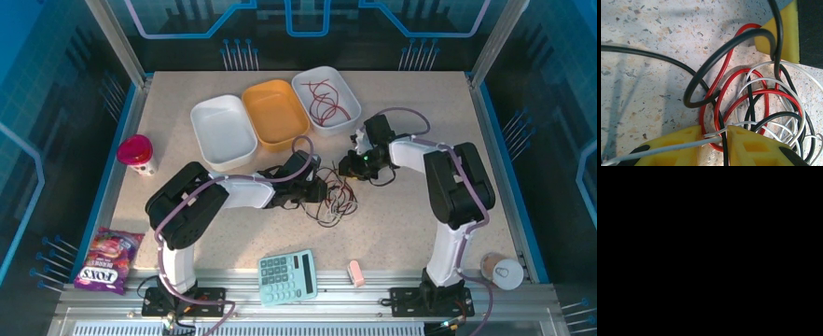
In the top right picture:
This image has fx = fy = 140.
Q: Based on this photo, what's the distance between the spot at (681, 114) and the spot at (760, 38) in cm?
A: 7.9
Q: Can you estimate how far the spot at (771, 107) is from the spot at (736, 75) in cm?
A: 5.2
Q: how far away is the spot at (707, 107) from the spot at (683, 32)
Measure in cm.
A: 5.6
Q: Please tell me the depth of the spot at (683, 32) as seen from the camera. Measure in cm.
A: 9.4
